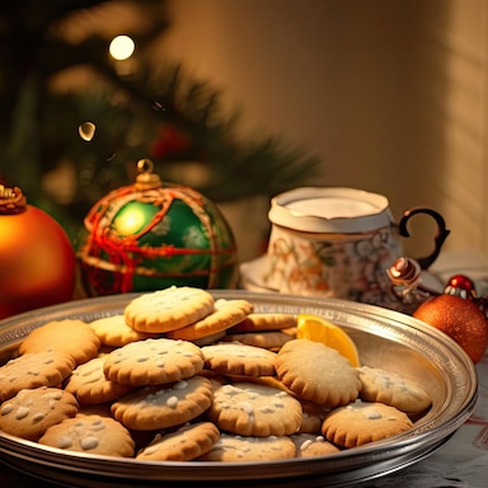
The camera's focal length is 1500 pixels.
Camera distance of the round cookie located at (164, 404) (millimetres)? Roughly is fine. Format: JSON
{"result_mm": 877}
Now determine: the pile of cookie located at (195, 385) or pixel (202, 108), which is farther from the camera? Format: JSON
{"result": "pixel (202, 108)"}
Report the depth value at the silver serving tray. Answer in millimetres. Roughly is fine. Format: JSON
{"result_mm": 821}
